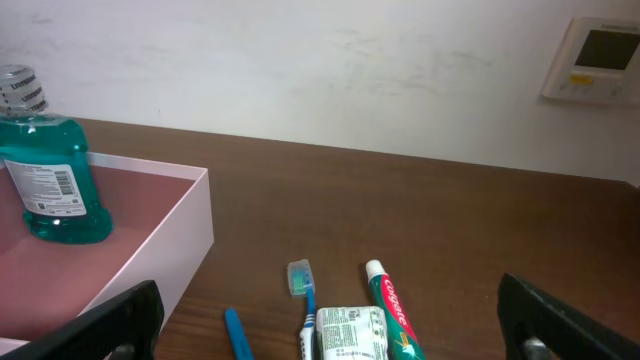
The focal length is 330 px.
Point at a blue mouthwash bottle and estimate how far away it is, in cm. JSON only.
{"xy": [43, 140], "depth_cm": 27.6}
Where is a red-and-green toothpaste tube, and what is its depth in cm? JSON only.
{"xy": [403, 341], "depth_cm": 25.5}
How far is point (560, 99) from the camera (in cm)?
54.5
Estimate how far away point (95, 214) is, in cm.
33.3
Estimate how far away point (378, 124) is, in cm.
60.0
